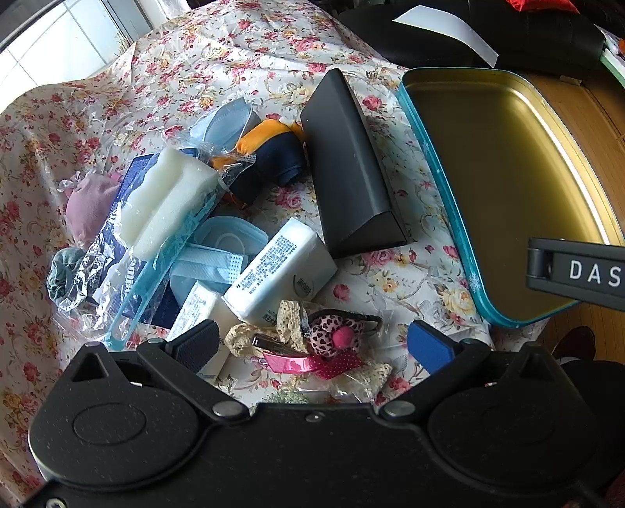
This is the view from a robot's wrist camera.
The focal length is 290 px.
Question: From the camera, how far is pixel <188, 345>?
Answer: 0.099 m

Question: Give me the range from the camera to pixel <216, 291>.
Answer: 0.185 m

Question: Depth reading at pixel <71, 306>?
Answer: 0.151 m

Question: Along the viewing direction, how far away is pixel <284, 12>?
Answer: 0.408 m

Question: Which object has the greater depth, pixel <224, 62> or pixel <174, 384>?
Answer: pixel <224, 62>

Question: More than 0.4 m between the camera and pixel <294, 247>? Return a boolean.
Answer: false

